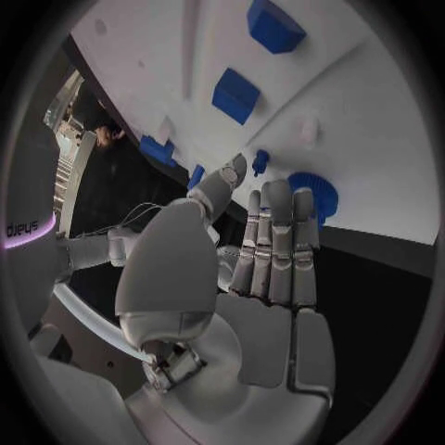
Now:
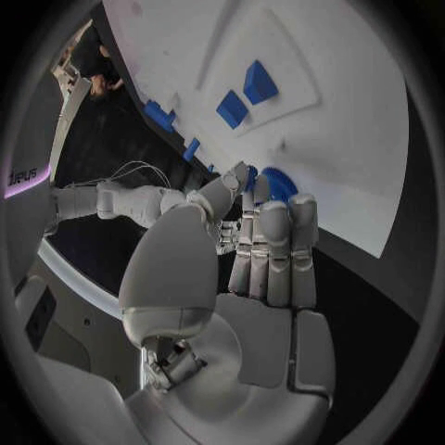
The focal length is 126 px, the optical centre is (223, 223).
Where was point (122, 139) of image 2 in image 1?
[132, 186]
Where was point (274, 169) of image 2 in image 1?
[304, 173]
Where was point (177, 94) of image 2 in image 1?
[168, 117]
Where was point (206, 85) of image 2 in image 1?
[195, 85]
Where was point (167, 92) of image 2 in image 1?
[157, 119]
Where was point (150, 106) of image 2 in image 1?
[145, 142]
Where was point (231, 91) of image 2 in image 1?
[229, 69]
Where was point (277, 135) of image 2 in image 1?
[305, 119]
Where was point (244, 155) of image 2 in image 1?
hidden
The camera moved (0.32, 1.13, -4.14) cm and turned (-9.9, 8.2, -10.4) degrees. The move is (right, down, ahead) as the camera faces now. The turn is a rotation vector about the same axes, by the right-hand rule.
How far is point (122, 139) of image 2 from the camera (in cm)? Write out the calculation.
In image 1: (132, 186)
Lens distortion: too large to triangulate
Depth by eye ≈ 76.5 cm
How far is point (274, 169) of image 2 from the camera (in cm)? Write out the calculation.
In image 1: (304, 173)
Lens distortion: too large to triangulate
Depth by eye ≈ 14.7 cm
